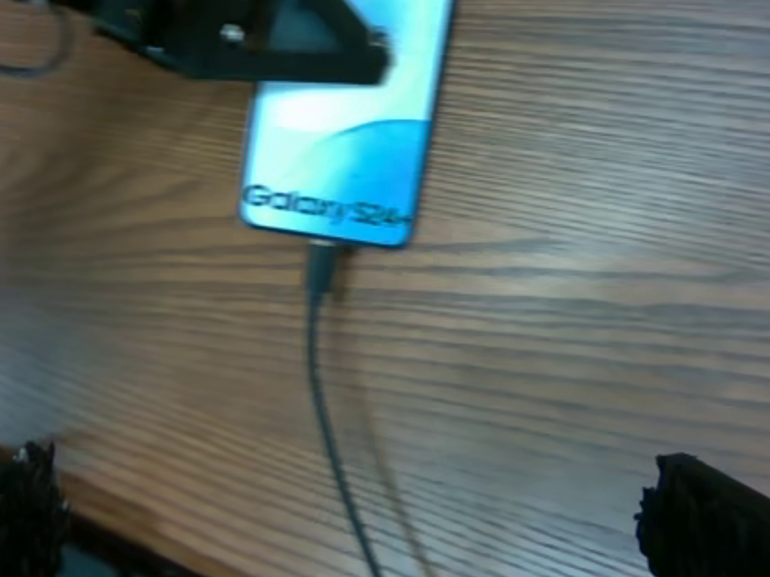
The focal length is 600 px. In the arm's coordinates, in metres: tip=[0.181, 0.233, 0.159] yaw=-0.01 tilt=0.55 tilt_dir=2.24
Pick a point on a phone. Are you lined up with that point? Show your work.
Phone: at (339, 136)
Going straight down, the gripper lands at: (511, 343)
Error right in the picture ≈ -0.072 m
Error up in the picture ≈ 0.088 m
Picture right, in the arm's axes = (cos(yaw), sin(yaw)) = (cos(-0.01), sin(-0.01)) = (1.000, -0.010)
Picture up, in the arm's axes = (-sin(yaw), cos(yaw)) = (0.010, 1.000)
Move = error right × picture right + error up × picture up = -0.072 × (1.000, -0.010) + 0.088 × (0.010, 1.000) = (-0.071, 0.089) m
New position = tip + move = (0.181, 0.233) + (-0.071, 0.089) = (0.110, 0.322) m
Distance to move = √((-0.071)² + 0.089²) = 0.114 m
Lined up (within 0.02 m)? 0.114 ≥ 0.02, so no
